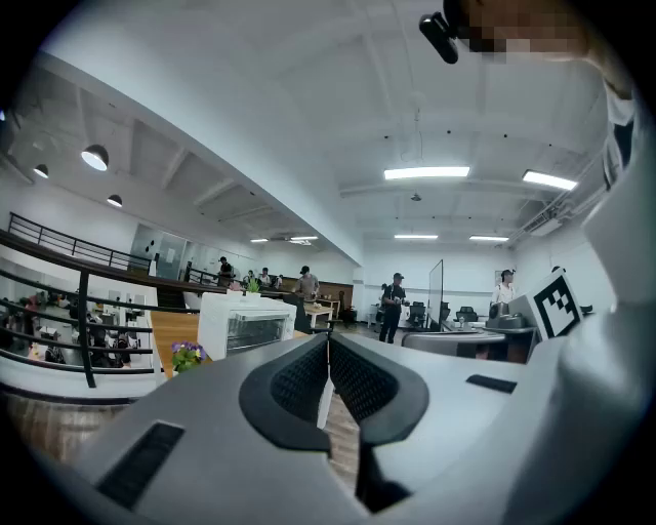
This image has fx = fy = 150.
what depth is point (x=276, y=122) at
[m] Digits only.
1.54
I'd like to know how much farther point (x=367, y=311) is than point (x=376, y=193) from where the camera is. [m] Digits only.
1.99
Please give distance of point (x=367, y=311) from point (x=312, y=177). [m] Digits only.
4.64
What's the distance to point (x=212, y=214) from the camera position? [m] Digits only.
5.01
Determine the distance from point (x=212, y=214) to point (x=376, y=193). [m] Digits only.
5.76
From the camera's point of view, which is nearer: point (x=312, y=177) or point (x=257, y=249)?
point (x=312, y=177)
